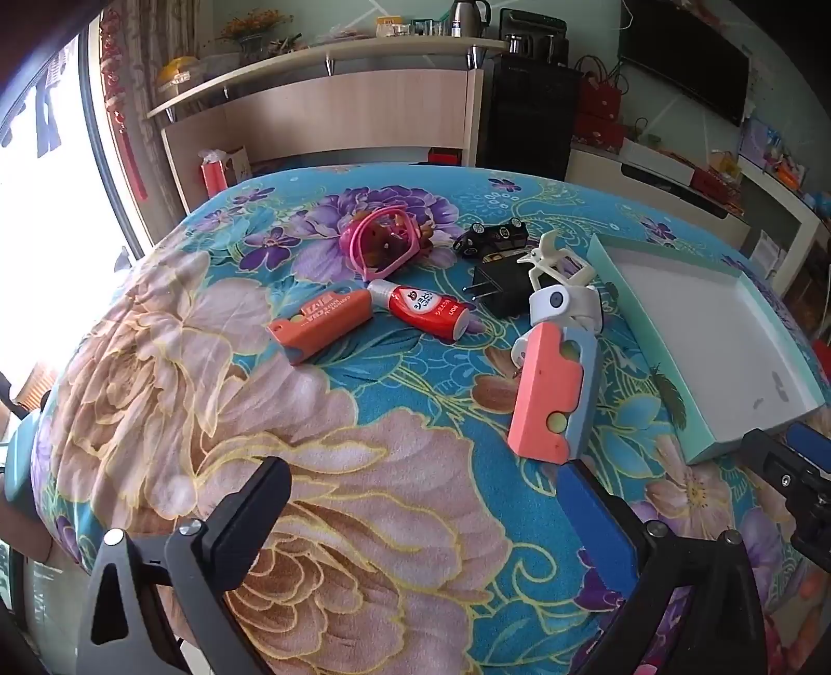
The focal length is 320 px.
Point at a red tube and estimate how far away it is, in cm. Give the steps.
Position in the image: (437, 315)
Edges: (410, 324), (424, 290)
Span in the image = √((424 - 410)² + (324 - 290)²) = 37 px
Actual span ≈ 2.5 cm
Distance from the camera = focal length · actual span / span in the image = 320 · 2.5 / 37 = 21.6 cm
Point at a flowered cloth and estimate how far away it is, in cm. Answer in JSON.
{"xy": [425, 549], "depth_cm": 13.0}
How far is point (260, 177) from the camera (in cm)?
43.2
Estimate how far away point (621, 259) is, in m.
0.28
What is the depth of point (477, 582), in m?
0.12
